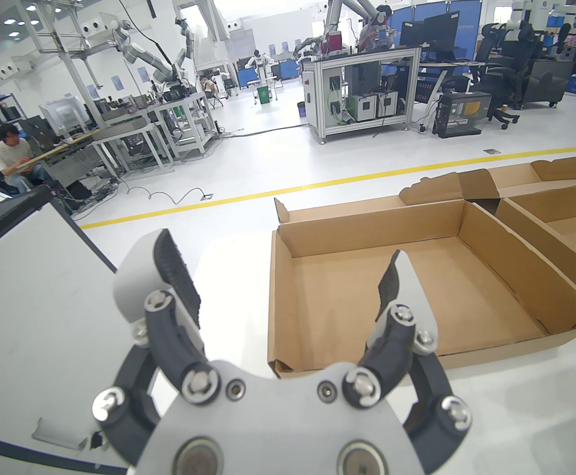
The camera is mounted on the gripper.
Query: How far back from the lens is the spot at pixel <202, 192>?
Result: 8.0 feet
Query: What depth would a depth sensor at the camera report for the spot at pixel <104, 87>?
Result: 12.9 feet
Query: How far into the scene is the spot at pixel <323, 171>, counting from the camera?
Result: 7.7 feet
